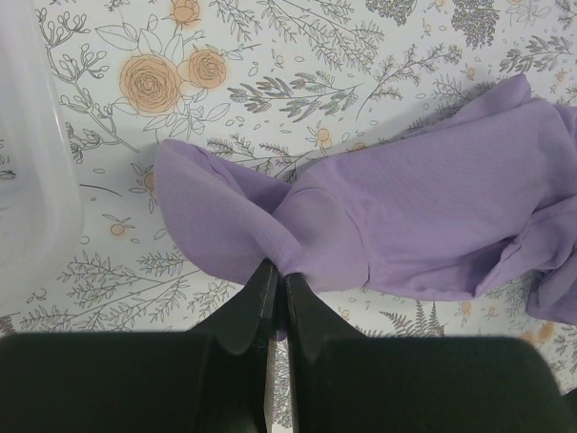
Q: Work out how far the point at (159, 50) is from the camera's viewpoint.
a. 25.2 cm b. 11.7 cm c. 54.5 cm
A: a. 25.2 cm
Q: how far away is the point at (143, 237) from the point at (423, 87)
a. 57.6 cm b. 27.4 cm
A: b. 27.4 cm
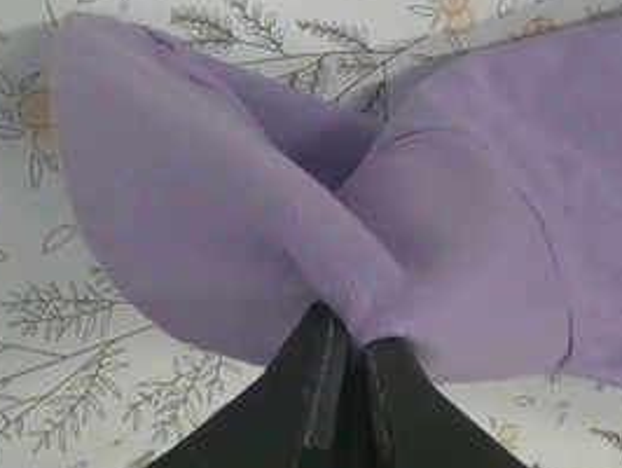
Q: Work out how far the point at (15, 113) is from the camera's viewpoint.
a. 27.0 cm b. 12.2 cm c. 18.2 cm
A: a. 27.0 cm
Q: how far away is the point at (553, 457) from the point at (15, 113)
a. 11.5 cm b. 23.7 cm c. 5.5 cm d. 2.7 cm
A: b. 23.7 cm
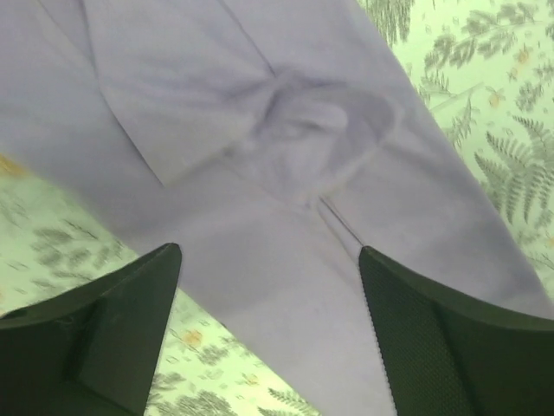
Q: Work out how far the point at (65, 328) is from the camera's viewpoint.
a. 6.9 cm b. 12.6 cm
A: a. 6.9 cm
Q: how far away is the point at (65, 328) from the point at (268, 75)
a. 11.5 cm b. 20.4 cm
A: b. 20.4 cm
